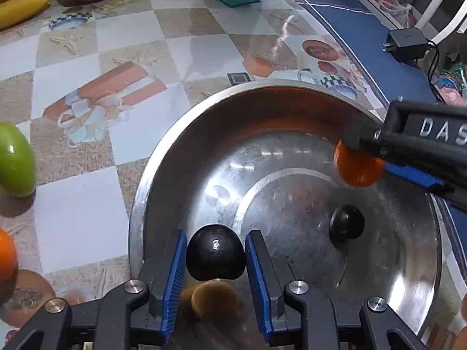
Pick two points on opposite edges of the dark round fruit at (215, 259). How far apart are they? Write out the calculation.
Physical span ≈ 2.6 cm
Edge pixels: (213, 224), (217, 279)
Apparent span = √((217 − 213)² + (279 − 224)²) = 55 px
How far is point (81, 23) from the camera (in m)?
0.24
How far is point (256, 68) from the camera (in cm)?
24.0
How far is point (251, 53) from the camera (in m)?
0.25
